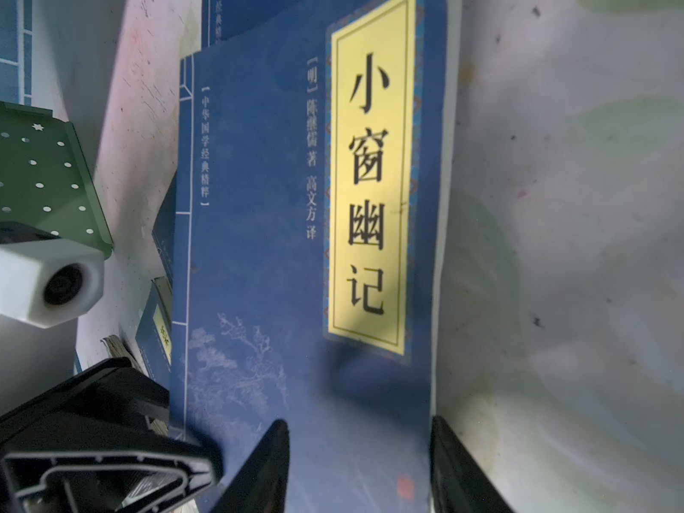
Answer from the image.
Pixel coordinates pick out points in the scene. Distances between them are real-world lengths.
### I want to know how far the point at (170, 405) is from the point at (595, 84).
0.205 m

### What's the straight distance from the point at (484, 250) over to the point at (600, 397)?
0.051 m

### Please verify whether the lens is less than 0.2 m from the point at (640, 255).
yes

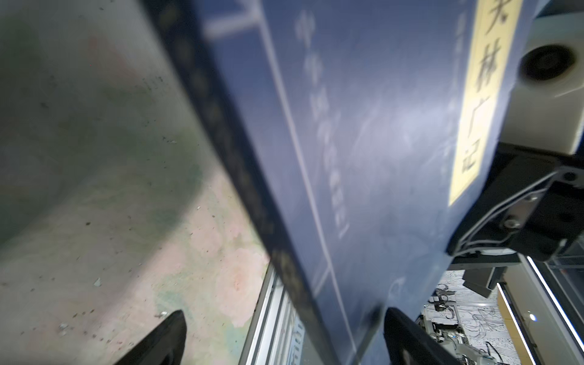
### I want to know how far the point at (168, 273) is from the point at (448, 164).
0.239 m

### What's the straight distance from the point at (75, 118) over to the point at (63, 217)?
0.080 m

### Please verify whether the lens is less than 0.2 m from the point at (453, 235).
yes

